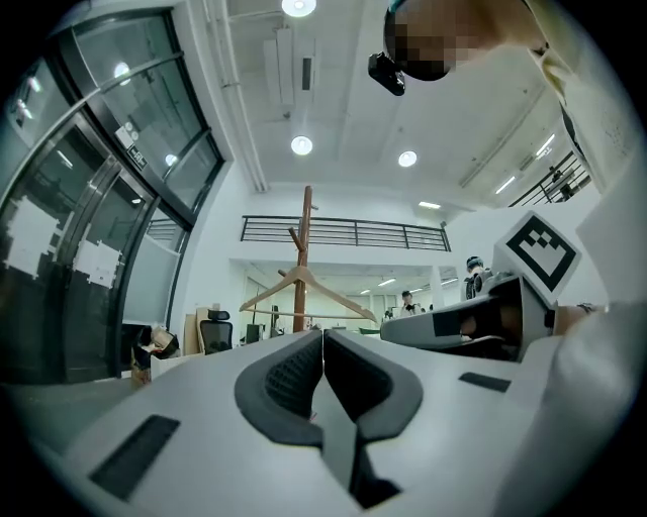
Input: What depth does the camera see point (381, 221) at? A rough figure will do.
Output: 4.7 metres
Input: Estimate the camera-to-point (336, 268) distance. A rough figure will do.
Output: 4.3 metres
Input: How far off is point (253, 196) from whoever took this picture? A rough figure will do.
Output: 4.7 metres
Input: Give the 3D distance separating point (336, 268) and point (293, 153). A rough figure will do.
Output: 3.8 metres
